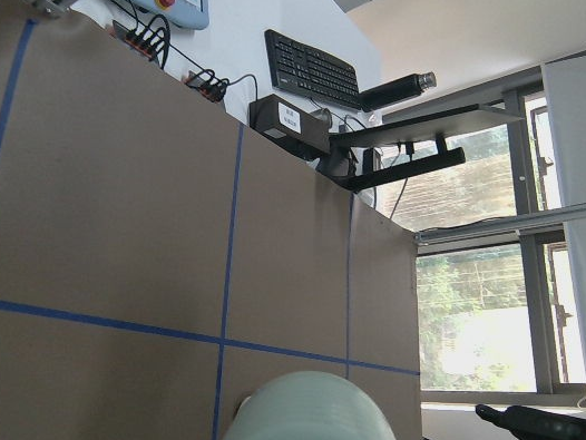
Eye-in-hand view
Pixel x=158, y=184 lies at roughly 77.1 cm from the camera.
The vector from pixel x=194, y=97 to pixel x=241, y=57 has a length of 27.2 cm.
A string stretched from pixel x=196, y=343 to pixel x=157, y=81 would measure 41.1 cm.
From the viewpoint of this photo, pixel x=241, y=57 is 109.6 cm away.
